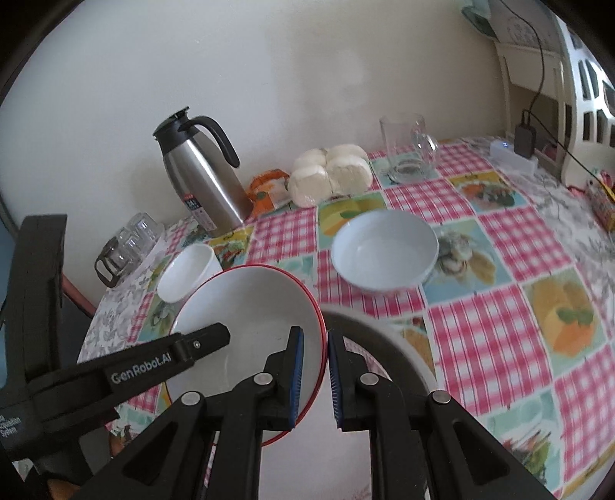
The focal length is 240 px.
range to the round white bowl @ (384, 250) - 26 centimetres
nearer of point (479, 405) and point (408, 90) - Point (479, 405)
nearer the camera, point (209, 175) or point (307, 141) - Point (209, 175)
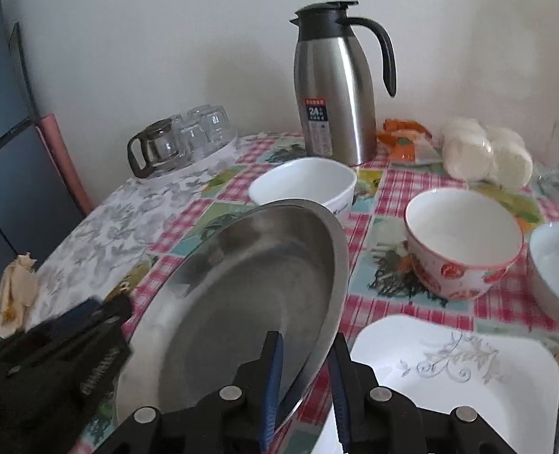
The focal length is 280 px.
range to the square plate @ (458, 401) - 14 centimetres
nearer of the flowered bowl @ (465, 242) and the square bowl @ (306, 185) - The flowered bowl
nearer the camera, the flask @ (334, 88) or the steel plate @ (246, 291) - The steel plate
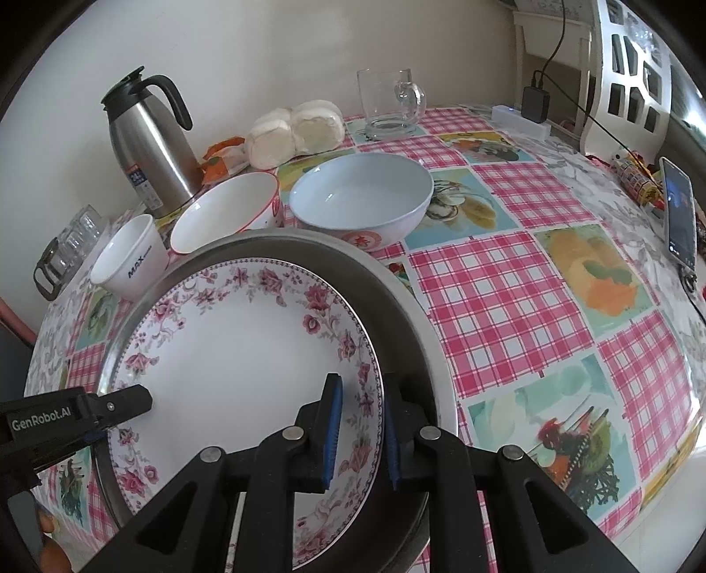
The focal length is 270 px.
range to the white bowl marked MAX @ (132, 260) - 22 centimetres
nearer of the checked tablecloth @ (507, 300) and the red-rimmed strawberry bowl @ (225, 211) - The checked tablecloth
nearer the camera, the wide steel pan @ (397, 308) or the pale blue bowl @ (362, 194) - The wide steel pan
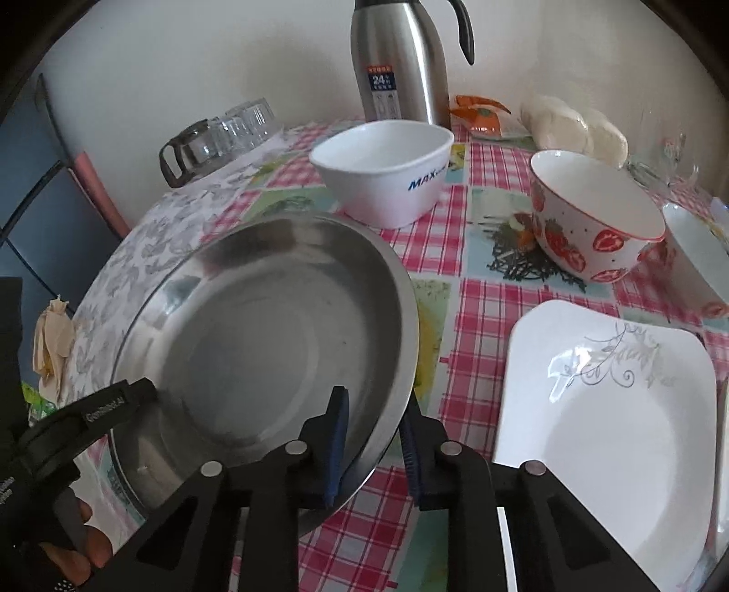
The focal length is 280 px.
range to the table @ (460, 291) - 17 centimetres
nearer of point (541, 489) and the square white bowl @ (383, 170) - Point (541, 489)
nearer the camera, point (286, 341) or point (538, 348) - Point (538, 348)
